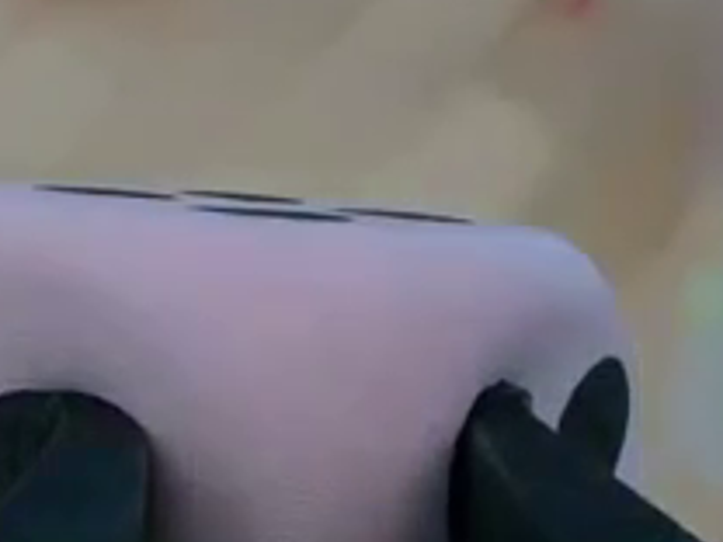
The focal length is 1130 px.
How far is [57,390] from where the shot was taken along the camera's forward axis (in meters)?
0.10

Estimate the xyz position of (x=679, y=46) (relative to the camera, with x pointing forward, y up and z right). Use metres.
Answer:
(0.484, 0.091, 0.125)

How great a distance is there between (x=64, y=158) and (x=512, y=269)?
0.31m

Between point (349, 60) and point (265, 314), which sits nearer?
point (265, 314)

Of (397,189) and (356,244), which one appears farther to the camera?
(397,189)

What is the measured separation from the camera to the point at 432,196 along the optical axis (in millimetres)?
421

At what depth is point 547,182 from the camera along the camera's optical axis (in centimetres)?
43.4

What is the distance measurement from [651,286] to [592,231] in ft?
0.09

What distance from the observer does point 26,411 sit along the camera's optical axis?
4.11 inches

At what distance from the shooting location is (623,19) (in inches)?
19.15

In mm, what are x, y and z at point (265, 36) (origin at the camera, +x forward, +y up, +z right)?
(444, 93, -39)

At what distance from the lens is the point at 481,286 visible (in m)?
0.11

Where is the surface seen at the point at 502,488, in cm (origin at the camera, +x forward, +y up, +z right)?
(8.8, -1.6, 1.0)

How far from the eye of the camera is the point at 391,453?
0.317 ft

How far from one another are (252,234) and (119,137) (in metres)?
0.31

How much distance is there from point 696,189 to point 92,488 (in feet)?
1.29

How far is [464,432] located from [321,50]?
1.188ft

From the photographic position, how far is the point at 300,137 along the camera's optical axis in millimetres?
423

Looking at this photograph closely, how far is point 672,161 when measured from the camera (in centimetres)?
45.2

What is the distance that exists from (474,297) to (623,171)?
0.35 meters
